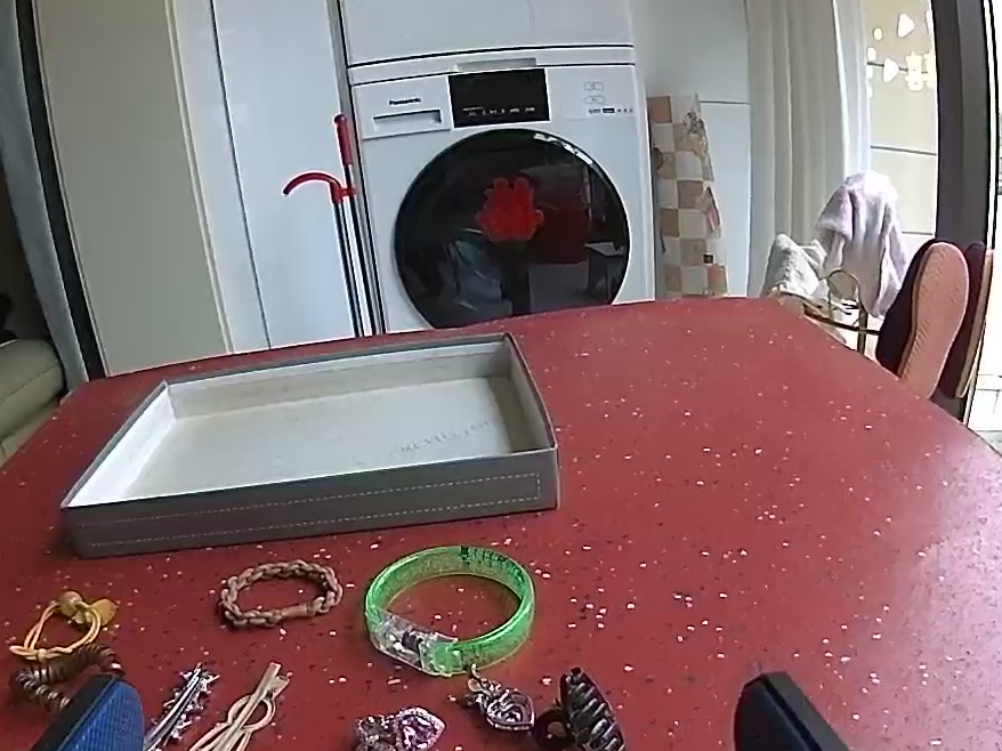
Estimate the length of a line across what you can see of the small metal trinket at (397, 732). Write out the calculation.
Actual size: about 3.2 cm
Edge pixels: (355, 734), (443, 730)
Size in the image = sqrt((443 - 355)^2 + (734 - 730)^2) = 88 px
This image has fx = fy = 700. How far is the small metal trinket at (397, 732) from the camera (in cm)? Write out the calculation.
Depth = focal length * actual size / size in the image = 700 * 3.2 / 88 = 25.5 cm
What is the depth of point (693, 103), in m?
1.313
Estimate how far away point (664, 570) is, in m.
0.321
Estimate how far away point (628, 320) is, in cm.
65.0
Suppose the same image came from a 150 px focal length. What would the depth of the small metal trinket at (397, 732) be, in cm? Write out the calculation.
Depth = focal length * actual size / size in the image = 150 * 3.2 / 88 = 5.5 cm
